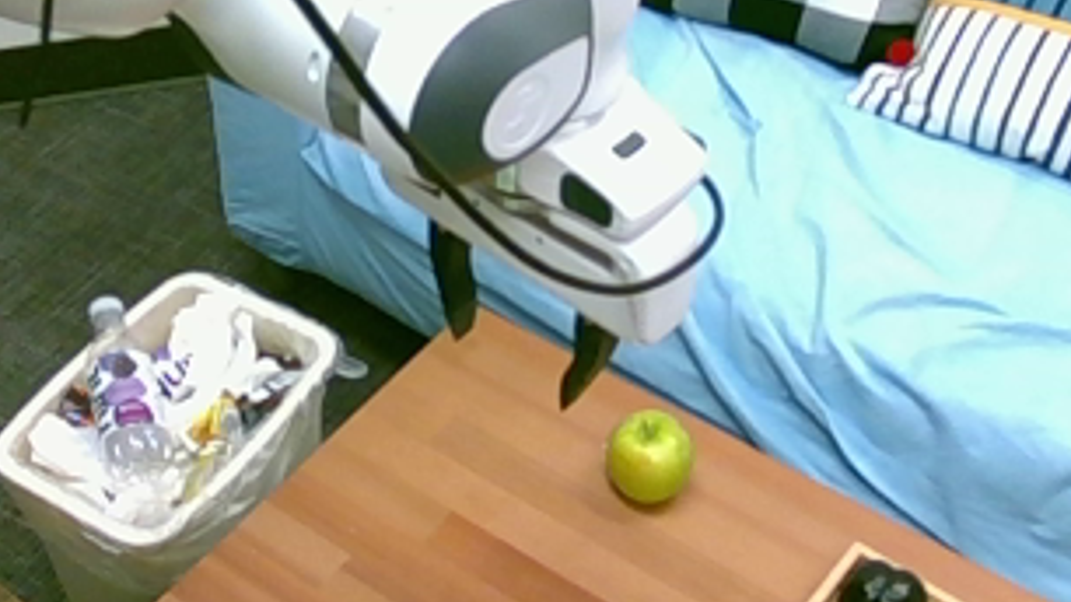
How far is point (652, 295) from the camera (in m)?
0.71
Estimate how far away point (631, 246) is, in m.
0.69
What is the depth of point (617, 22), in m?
0.65
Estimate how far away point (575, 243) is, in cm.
73.8
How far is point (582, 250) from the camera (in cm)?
73.6
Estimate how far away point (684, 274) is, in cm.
72.5
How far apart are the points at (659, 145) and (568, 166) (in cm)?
5.0
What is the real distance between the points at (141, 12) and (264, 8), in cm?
20.7
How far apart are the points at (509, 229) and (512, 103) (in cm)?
18.4
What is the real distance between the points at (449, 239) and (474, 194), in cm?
5.9
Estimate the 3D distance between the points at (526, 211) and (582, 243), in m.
0.04
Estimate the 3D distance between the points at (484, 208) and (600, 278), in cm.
8.3
